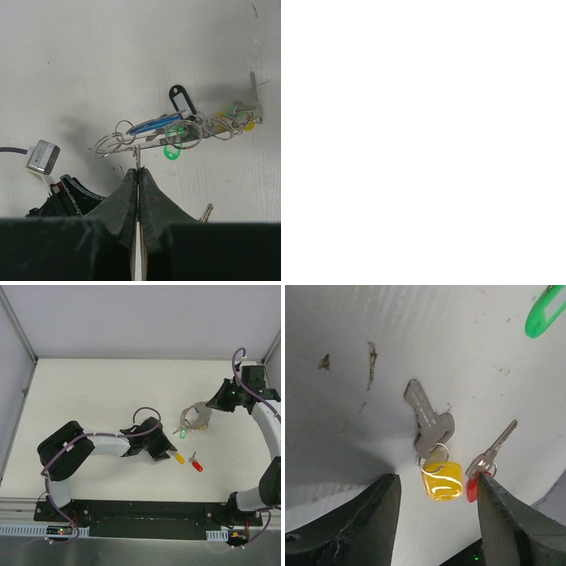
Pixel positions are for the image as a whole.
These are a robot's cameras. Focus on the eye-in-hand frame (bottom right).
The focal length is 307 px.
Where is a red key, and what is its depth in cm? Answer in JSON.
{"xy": [487, 459], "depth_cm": 22.5}
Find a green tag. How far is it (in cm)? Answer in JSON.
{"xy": [551, 302], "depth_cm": 14.6}
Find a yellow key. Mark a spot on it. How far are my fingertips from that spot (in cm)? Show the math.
Where the fingertips would meet: pixel (435, 477), depth ~ 14.9 cm
Yellow key: pixel (441, 479), depth ~ 16.7 cm
Forward = object depth - fingertip depth = 16.7 - 14.9 = 1.8 cm
Right of the fingertips ~ 0.2 cm
Down from the fingertips ~ 0.3 cm
Straight-line distance = sqrt(forward**2 + right**2 + down**2) = sqrt(1.8**2 + 0.2**2 + 0.3**2) = 1.8 cm
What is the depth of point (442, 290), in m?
0.096
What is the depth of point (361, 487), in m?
0.133
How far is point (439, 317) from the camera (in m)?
0.103
